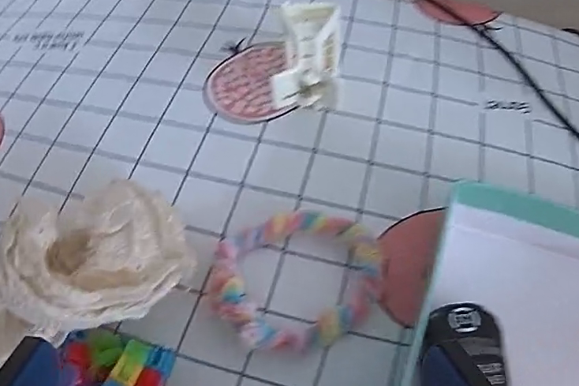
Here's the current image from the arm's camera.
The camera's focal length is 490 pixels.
**Direction in the image for moving the scrunchie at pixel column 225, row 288 to the multicoloured plastic toy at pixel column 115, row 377? Answer up or down.**
Down.

**To get the scrunchie over to the multicoloured plastic toy, would it have to go right or left in the image?**
Left.

**Is the scrunchie too wide for the jaws at an opening of 4 centimeters? (Y/N)**
Y.

